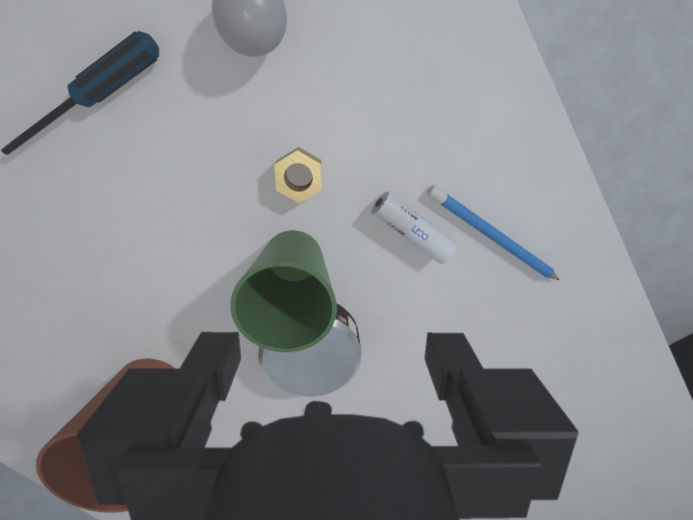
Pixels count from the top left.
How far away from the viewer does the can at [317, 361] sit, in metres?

0.317 metres

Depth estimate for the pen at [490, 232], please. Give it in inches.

12.0 inches

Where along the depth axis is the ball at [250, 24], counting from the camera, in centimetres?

21.1 centimetres

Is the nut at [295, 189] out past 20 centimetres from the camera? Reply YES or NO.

YES

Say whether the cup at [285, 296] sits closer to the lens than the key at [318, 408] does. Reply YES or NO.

YES

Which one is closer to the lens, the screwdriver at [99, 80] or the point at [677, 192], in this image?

The screwdriver at [99, 80]

